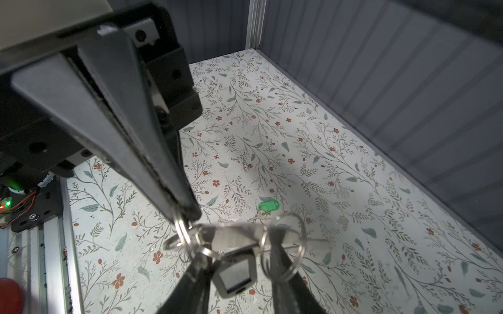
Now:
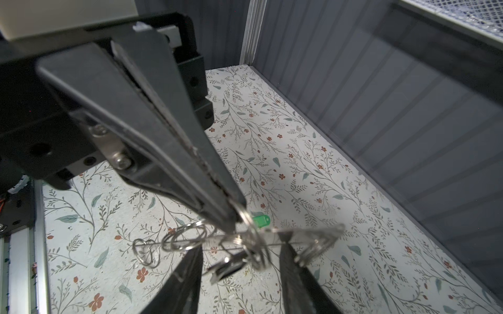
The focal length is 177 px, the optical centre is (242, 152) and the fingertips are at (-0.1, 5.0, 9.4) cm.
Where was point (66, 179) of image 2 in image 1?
[67, 169]
